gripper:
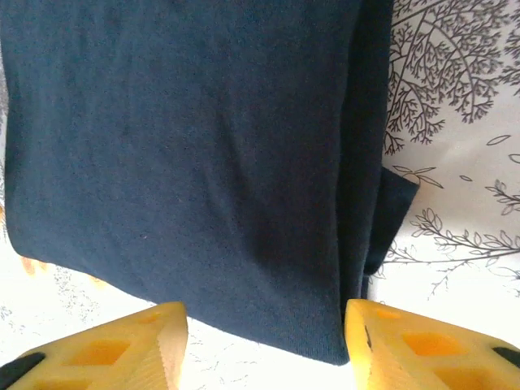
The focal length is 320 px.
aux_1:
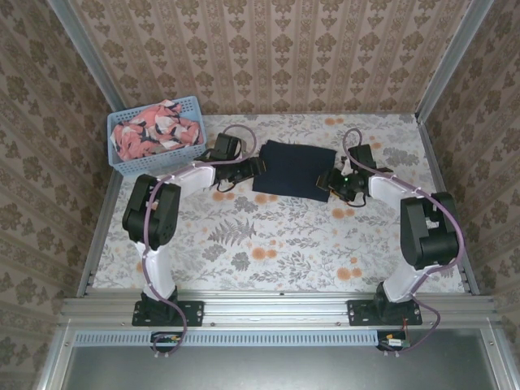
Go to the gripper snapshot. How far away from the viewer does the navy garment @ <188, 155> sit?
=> 134 millimetres.
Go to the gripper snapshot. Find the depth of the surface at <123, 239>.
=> 159 millimetres.
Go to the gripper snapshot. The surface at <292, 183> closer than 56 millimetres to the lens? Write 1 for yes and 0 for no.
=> 0
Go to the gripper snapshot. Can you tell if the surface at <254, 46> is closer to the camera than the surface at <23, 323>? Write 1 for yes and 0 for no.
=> 1
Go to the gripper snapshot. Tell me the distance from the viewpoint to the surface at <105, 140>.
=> 163 millimetres.
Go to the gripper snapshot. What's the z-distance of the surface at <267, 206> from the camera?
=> 117 millimetres.
